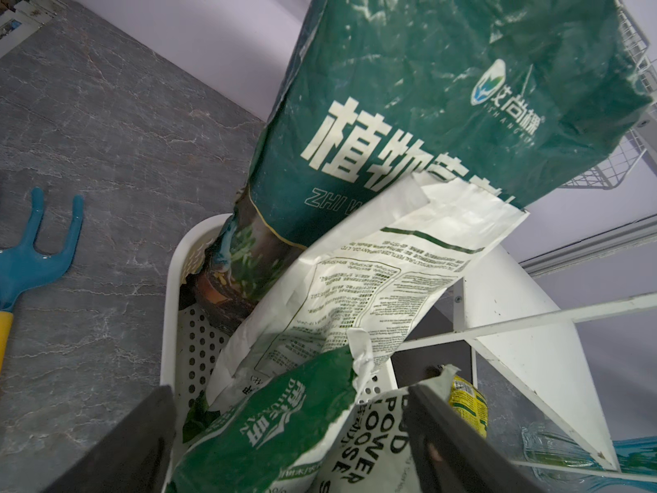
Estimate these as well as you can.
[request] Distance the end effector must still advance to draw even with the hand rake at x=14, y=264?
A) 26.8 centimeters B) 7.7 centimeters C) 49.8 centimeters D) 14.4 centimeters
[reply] D)
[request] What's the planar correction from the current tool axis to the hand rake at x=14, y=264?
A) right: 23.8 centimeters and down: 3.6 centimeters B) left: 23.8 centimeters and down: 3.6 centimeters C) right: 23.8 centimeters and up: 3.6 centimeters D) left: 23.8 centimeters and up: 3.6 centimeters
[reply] B)
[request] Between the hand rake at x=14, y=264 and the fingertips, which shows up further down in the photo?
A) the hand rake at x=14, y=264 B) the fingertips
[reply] B)
